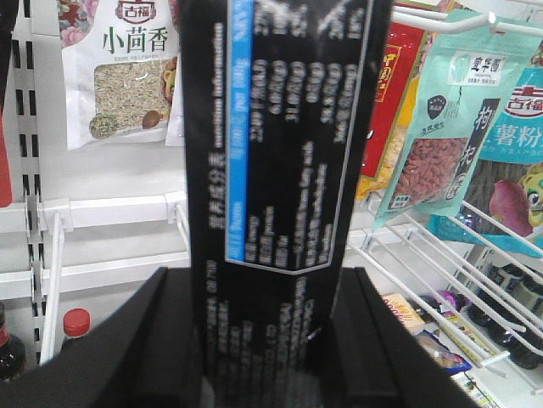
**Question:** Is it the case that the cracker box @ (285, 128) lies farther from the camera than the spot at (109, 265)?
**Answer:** no

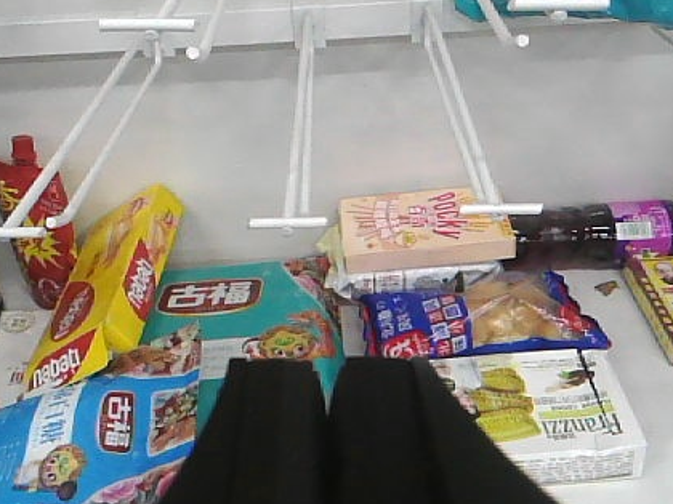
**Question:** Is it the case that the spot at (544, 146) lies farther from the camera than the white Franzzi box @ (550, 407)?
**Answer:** yes

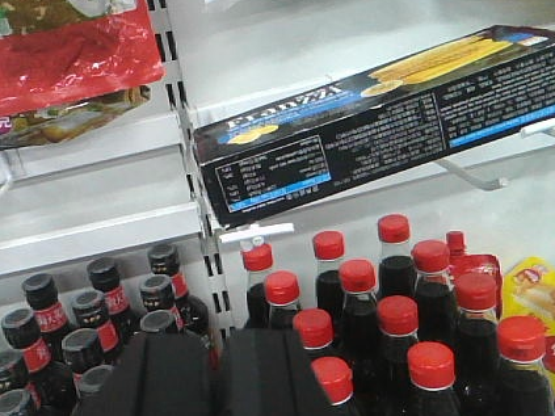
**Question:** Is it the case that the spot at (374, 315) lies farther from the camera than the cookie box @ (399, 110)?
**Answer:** yes

